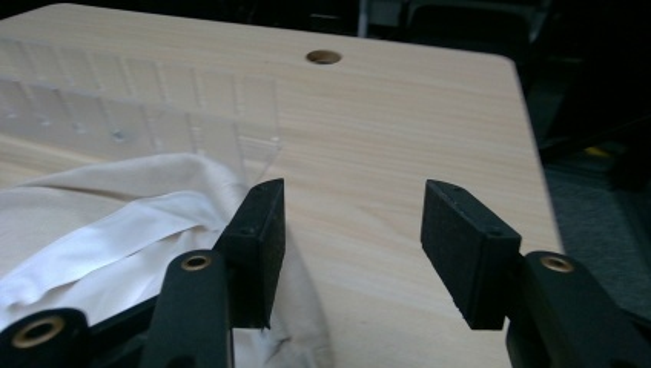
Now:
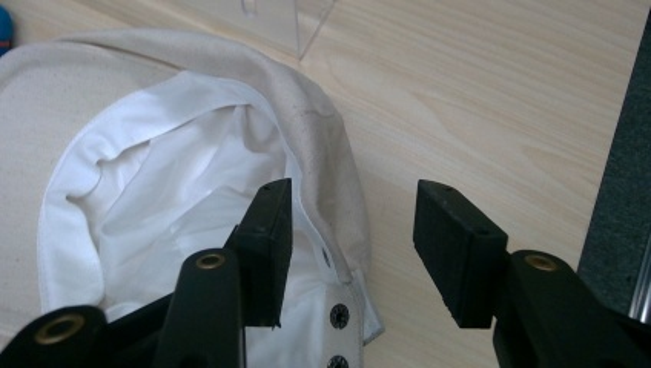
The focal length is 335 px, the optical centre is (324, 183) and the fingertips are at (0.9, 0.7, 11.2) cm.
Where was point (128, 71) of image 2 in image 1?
[75, 208]
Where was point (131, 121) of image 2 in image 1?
[67, 259]
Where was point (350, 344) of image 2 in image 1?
out of view
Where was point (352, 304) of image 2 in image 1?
out of view
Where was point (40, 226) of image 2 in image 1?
out of view
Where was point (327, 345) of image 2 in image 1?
out of view
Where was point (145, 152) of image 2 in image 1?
[76, 286]
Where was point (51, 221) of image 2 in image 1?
out of view
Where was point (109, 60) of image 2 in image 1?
[59, 199]
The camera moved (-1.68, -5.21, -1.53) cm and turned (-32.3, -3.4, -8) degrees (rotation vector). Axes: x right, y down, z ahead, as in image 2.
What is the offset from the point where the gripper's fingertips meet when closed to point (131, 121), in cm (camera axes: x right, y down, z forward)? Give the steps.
In image 1: (67, 259)
Lens distortion: small
With the camera's turn undone = (67, 259) rotated by (32.3, 3.4, 8) degrees = (88, 28)
Disparity in y = 28 - 121 = -93 px
Pixels from centre = 28 - 183 = -155 px
Depth = (focal length · move down - pixels from centre · move ahead) / disparity = (335 · (-5.21) - (-155) · (-1.53)) / (-93) = (-1745.35 - 237.15) / (-93) = -1982.5 / (-93) = 21.3 cm
Right of the camera ≈ -12.4 cm
Down from the camera ≈ -4.0 cm
From the fingertips = (right, down, depth) - fingertips = (-12.4, -4.0, 21.3) - (0.9, 0.7, 11.2) = (-13.3, -4.7, 10.1) cm
Would the fingertips close on that exact spot? no
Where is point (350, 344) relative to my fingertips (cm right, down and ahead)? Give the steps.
In image 1: out of view, so can't triangulate
Depth ≈ 12.8 cm
Right of the camera = (x - centre x) · depth / focal length = (350 - 324) · 12.8 / 335 = 1.0 cm
Down from the camera = (y - centre y) · depth / focal length = (344 - 183) · 12.8 / 335 = 6.2 cm
From the fingertips = (right, down, depth) - fingertips = (1.0, 6.2, 12.8) - (0.9, 0.7, 11.2) = (0.1, 5.5, 1.6) cm
Would the fingertips close on that exact spot? no
